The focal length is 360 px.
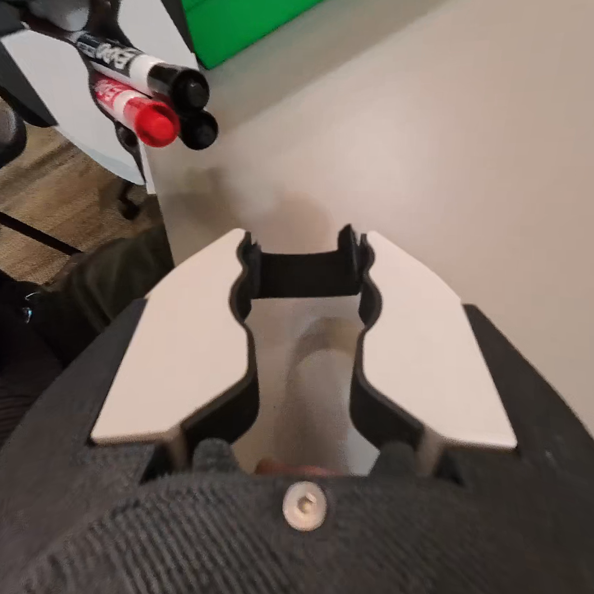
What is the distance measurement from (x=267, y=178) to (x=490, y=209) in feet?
0.451

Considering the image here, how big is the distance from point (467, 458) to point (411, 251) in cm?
13.6

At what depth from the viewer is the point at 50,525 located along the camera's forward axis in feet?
0.185

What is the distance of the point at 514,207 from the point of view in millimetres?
175

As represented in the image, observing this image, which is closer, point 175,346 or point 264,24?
point 175,346

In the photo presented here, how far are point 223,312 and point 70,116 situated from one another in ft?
0.537

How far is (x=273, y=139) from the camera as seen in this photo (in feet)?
0.815

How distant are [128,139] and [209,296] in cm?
18.4

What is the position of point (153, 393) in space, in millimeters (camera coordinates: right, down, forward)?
(-27, 18, 73)

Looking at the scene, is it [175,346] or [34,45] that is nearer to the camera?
[175,346]

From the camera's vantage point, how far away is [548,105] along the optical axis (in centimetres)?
18.5

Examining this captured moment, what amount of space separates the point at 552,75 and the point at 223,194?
21.3 cm

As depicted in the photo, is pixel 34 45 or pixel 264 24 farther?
pixel 264 24

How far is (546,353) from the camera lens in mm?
152

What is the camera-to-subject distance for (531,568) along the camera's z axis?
0.160ft

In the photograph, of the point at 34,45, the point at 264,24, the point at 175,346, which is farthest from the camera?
the point at 264,24

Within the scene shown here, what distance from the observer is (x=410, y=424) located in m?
0.069

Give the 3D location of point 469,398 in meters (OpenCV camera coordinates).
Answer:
(0.033, 0.019, 0.072)

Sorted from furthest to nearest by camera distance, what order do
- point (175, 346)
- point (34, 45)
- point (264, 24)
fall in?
point (264, 24)
point (34, 45)
point (175, 346)

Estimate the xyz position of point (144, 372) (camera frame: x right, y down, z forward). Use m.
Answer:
(-0.031, 0.015, 0.077)

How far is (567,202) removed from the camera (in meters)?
0.167

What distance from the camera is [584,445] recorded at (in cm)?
6.5

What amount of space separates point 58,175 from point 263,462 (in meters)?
1.893
